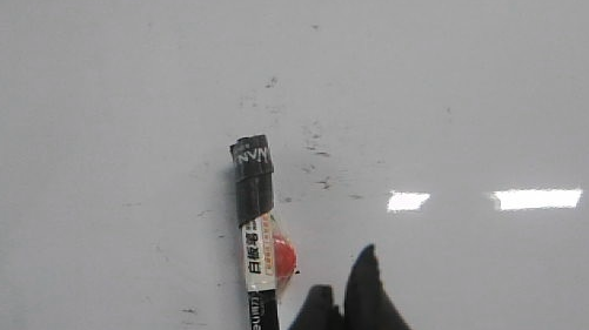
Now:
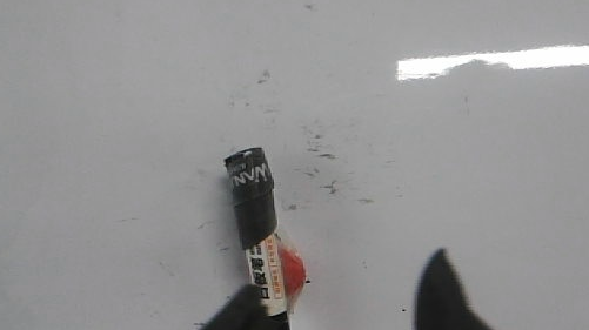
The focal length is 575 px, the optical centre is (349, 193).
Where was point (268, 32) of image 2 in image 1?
[278, 45]
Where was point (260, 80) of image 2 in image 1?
[267, 85]
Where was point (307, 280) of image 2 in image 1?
[297, 270]
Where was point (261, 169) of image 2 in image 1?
[263, 151]
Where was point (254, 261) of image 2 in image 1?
[249, 236]
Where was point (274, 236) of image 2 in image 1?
[270, 216]
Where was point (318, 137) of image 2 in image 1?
[315, 137]
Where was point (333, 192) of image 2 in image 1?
[326, 187]
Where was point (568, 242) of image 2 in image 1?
[541, 245]
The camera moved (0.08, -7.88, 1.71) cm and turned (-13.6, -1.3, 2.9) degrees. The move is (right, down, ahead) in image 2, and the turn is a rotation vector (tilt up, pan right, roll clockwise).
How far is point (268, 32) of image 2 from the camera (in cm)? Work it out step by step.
Same point in image 1: (278, 45)
Lens distortion: small
Corrected for the turn = (278, 45) rotated by (13.6, 1.3, -2.9) degrees = (273, -108)
Shift in y = -108 - 32 = -140 px
Pixels from centre = -108 - 193 = -301 px
Depth = (focal length * move down - pixels from centre * move ahead) / shift = (575 * (-7.88) - (-301) * 1.71) / (-140) = (-4531 - (-514.71)) / (-140) = -4016.29 / (-140) = 28.7 cm
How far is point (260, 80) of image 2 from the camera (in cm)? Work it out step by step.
Same point in image 1: (267, 85)
Lens distortion: small
Corrected for the turn = (267, 85) rotated by (13.6, 1.3, -2.9) degrees = (265, -61)
Shift in y = -61 - 80 = -141 px
Pixels from centre = -61 - 193 = -254 px
Depth = (focal length * move down - pixels from centre * move ahead) / shift = (575 * (-7.88) - (-254) * 1.71) / (-141) = (-4531 - (-434.34)) / (-141) = -4096.66 / (-141) = 29.1 cm
